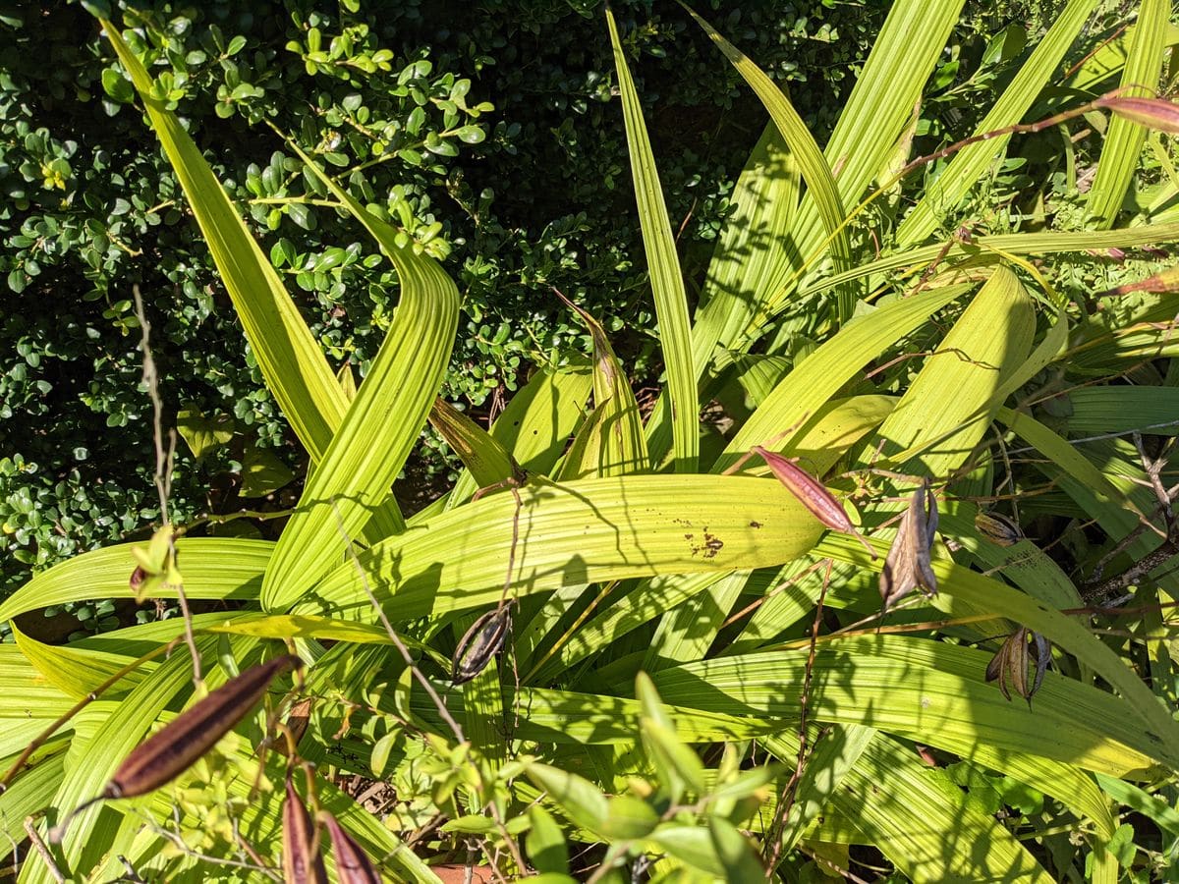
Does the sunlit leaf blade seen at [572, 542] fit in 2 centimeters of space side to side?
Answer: No.
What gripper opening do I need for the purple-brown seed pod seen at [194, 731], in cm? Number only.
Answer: 1.0
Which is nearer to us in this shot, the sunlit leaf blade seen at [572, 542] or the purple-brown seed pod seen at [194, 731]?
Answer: purple-brown seed pod
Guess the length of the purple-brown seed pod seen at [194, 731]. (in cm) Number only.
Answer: 5.2
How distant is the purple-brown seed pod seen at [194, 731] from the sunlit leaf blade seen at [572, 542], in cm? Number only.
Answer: 14.4
